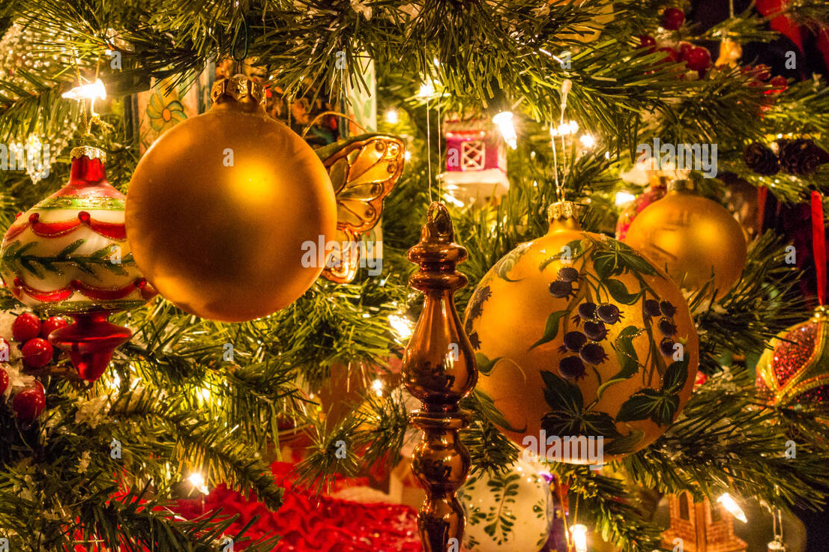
**How far are the matte gold bauble at [582, 344] and the gold butterfly wing at [358, 192] from each other? I need it in m. Format: JSON**
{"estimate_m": 0.104}

**Depth to the matte gold bauble at [582, 344], please. I need it in m. Format: JSON**
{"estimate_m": 0.306}

**the matte gold bauble at [582, 344], width
I need it in m. Format: JSON**
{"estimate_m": 0.081}

**Camera-to-gold butterfly wing at [358, 192] range? I need it in m. Format: JSON**
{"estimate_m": 0.349}

**Of the two, the white ball ornament at [507, 514] and the brass finial spire at [440, 389], which one is farther back? Format: JSON**
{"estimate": "white ball ornament"}

